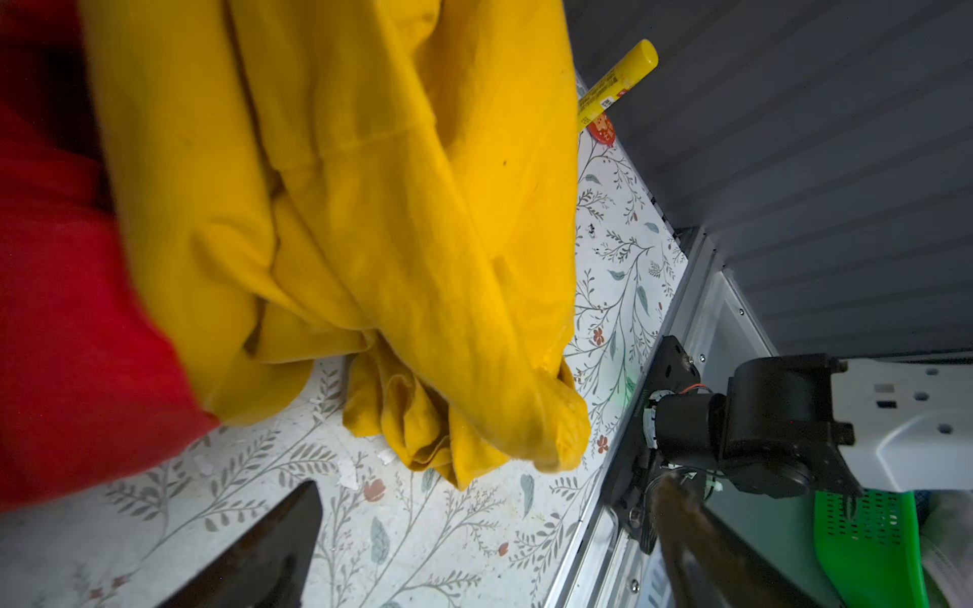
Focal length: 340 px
how much further forward from fingertips to the yellow tube at (615, 83)
Roughly is fine. 32 cm
In camera terms, does the TCP go up or down to point at the yellow tube at (615, 83)? Up
How much lateral travel brings the tool tip in line with the yellow tube at (615, 83)? Roughly is fine. 13 cm to the right
